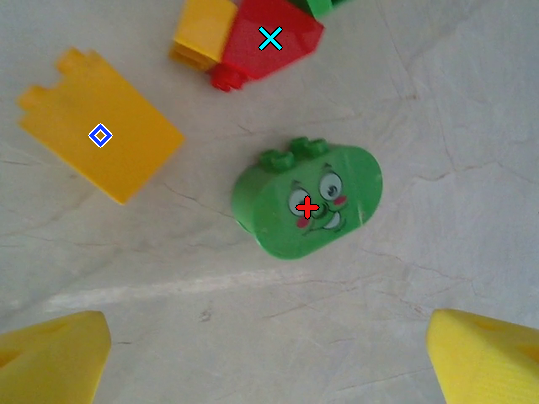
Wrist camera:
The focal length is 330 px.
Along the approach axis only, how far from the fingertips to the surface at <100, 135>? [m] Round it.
It's 0.03 m.
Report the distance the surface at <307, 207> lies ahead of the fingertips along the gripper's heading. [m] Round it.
Something like 0.05 m.
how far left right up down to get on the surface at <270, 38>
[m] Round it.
Needs 0.00 m right and 0.07 m up to point at the surface at <270, 38>.
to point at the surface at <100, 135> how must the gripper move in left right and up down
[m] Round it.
The move is 0.05 m left and 0.05 m up.
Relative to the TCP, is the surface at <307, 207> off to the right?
Yes
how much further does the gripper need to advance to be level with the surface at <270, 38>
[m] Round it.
About 0.06 m, forward only.
